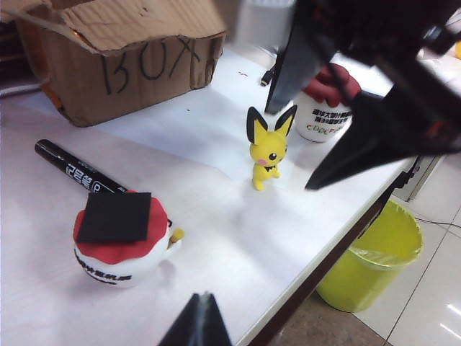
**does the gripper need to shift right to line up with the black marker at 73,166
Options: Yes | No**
No

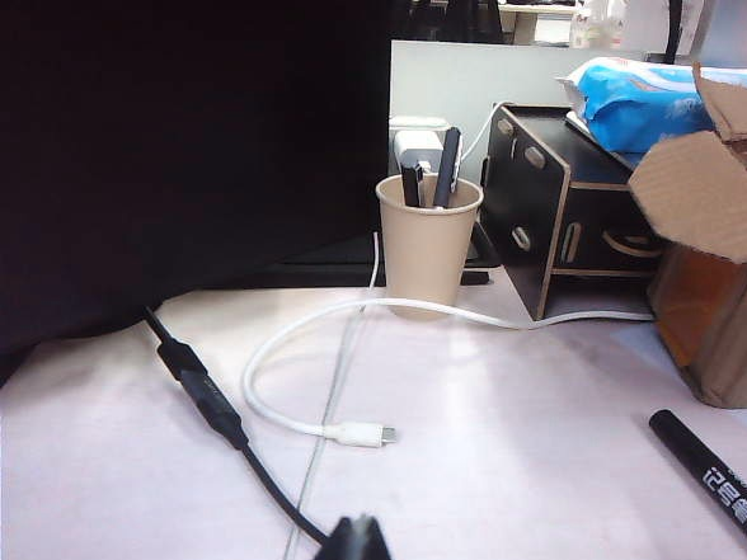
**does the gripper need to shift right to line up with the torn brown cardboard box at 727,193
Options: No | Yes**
Yes

